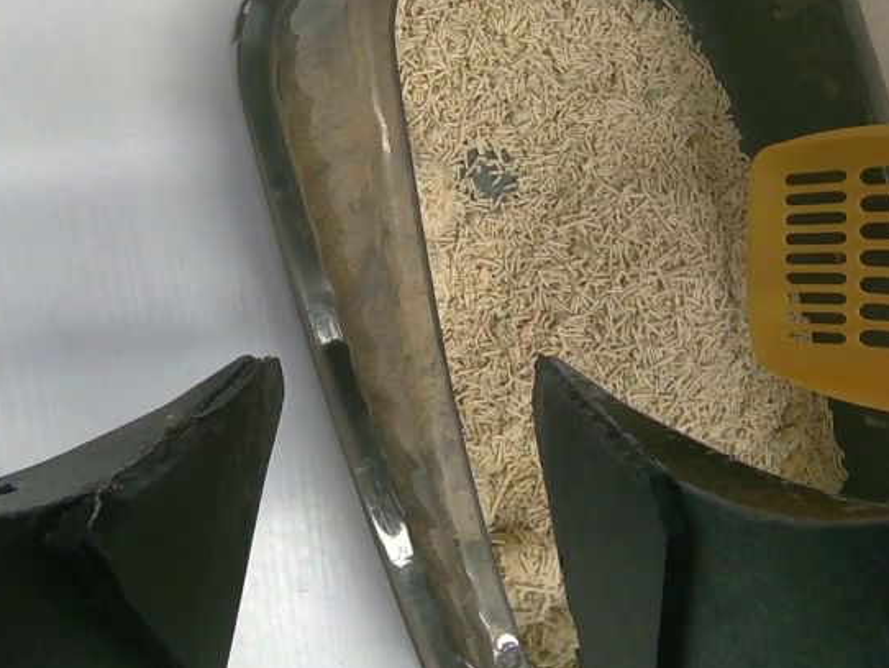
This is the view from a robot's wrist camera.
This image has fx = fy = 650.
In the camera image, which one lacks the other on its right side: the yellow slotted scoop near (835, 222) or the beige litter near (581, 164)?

the yellow slotted scoop

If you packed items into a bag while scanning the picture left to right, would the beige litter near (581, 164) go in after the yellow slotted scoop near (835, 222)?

no

